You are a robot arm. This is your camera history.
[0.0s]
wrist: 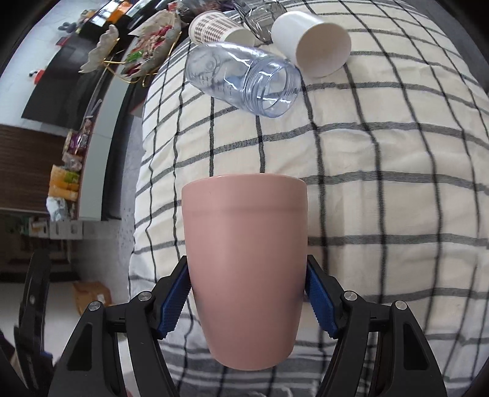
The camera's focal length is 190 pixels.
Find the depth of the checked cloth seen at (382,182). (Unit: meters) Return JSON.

{"estimate_m": 0.124}

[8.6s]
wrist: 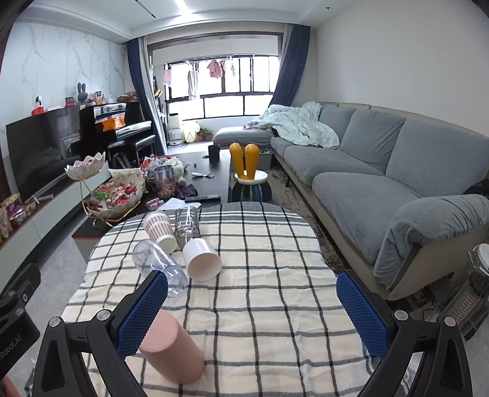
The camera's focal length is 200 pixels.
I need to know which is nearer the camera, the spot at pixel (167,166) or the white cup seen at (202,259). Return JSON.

{"estimate": "white cup seen at (202,259)"}

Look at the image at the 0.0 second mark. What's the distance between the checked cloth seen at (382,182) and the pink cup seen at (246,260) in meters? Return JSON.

{"estimate_m": 0.126}

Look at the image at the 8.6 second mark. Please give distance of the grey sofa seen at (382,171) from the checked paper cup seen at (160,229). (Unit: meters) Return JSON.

{"estimate_m": 1.513}

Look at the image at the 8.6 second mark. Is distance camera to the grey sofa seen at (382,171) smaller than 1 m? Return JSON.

{"estimate": false}

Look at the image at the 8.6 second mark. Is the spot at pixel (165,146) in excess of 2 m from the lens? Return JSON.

{"estimate": true}

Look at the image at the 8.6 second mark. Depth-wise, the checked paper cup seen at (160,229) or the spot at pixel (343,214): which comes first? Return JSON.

{"estimate": "checked paper cup seen at (160,229)"}

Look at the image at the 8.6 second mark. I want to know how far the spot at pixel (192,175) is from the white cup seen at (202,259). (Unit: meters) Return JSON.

{"estimate_m": 0.906}

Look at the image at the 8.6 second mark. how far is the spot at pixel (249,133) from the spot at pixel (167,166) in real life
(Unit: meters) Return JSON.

{"estimate_m": 1.824}

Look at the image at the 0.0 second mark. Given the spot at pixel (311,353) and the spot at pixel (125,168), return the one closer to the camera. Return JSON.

{"estimate": "spot at pixel (311,353)"}

